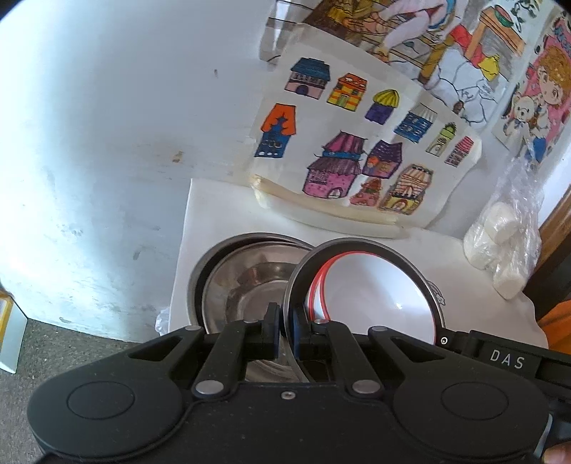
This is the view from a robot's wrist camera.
Prompt: Looking at this photo, what's the depth of point (253,344)?
A) 14.9 centimeters B) 9.5 centimeters
Response: B

Prompt: Looking at this photo, what's the depth of point (327,231)?
A) 36.1 centimeters B) 58.1 centimeters
Response: A

Prompt: Looking at this photo, what's the depth of point (158,253)?
A) 23.8 centimeters B) 80.3 centimeters C) 43.7 centimeters
Response: C

Prompt: Looking at this photo, what's the depth of point (205,324)?
A) 28.1 centimeters B) 18.4 centimeters
Response: B

